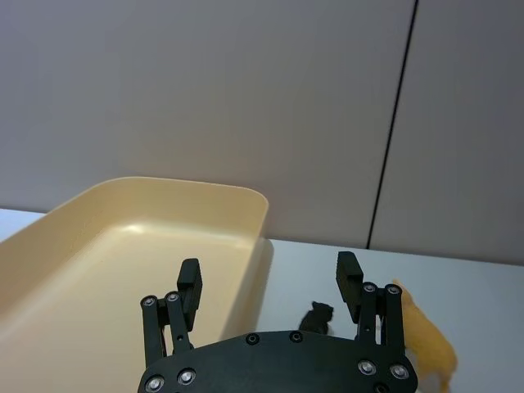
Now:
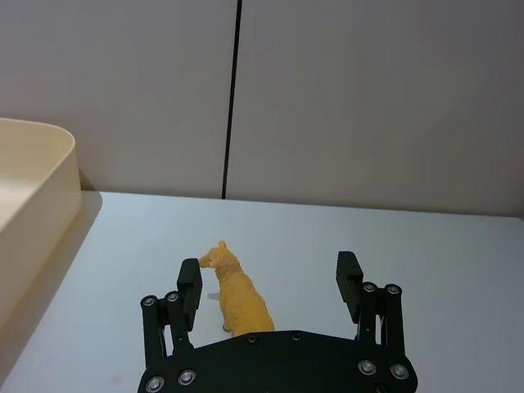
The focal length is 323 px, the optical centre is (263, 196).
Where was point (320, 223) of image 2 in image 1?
[464, 274]
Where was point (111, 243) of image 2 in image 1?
[290, 280]
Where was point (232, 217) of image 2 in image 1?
[381, 264]
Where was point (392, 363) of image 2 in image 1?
on the gripper
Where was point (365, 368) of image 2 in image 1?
on the gripper
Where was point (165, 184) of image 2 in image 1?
[320, 235]
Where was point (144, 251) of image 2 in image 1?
[317, 288]
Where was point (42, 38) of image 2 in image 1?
[251, 130]
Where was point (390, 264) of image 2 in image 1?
out of view
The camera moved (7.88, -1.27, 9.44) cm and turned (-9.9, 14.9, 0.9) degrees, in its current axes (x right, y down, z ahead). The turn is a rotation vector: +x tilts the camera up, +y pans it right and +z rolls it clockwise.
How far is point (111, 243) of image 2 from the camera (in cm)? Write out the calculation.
In image 1: (290, 280)
Lens distortion: small
With the camera's turn undone = (290, 280) rotated by (9.9, -14.9, -0.9) degrees = (206, 223)
Disparity in x = 206 - 111 = 95 px
Pixels from centre = 206 - 263 = -57 px
Depth = (focal length × move right - pixels from centre × move ahead) / disparity = (323 × 7.88 - (-57) × 9.44) / 95 = (2545.24 - (-538.08)) / 95 = 3083.32 / 95 = 32.5 cm
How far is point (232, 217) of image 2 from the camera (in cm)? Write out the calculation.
In image 1: (381, 264)
Lens distortion: small
With the camera's turn undone = (381, 264) rotated by (9.9, -14.9, -0.9) degrees = (291, 204)
Disparity in x = 291 - 232 = 59 px
Pixels from centre = 291 - 263 = 28 px
Depth = (focal length × move right - pixels from centre × move ahead) / disparity = (323 × 7.88 - 28 × 9.44) / 59 = (2545.24 - 264.32) / 59 = 2280.92 / 59 = 38.7 cm
